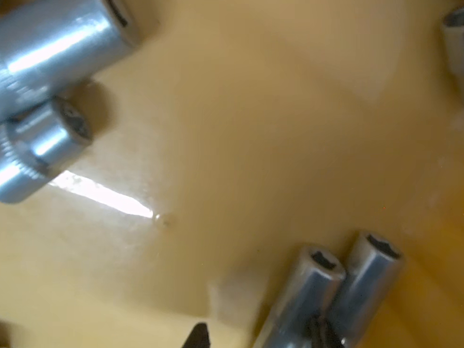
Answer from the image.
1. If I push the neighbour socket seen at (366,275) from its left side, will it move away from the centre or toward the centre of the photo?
Away from the centre
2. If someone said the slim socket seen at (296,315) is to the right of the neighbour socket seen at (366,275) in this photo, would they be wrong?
Yes
